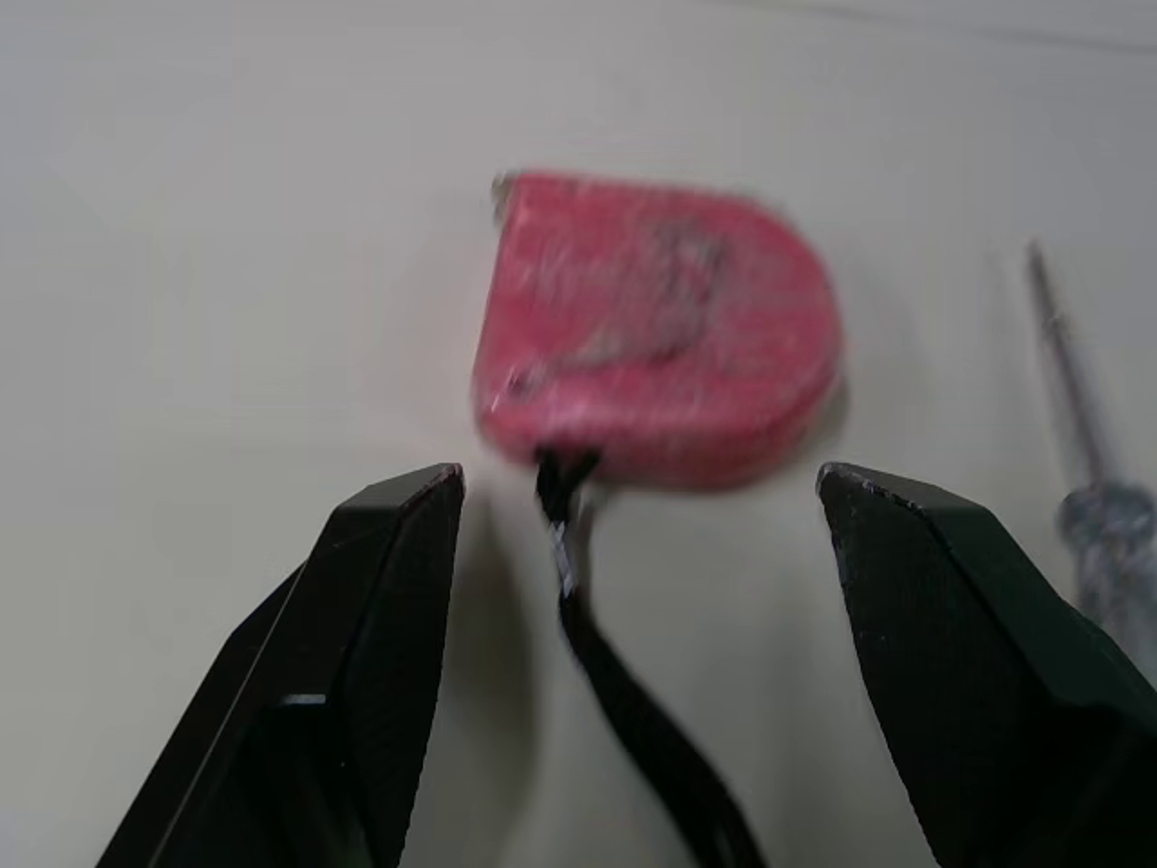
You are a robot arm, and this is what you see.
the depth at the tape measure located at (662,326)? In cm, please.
Approx. 11.4 centimeters.
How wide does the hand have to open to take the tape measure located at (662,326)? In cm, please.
Approx. 5.9 centimeters.
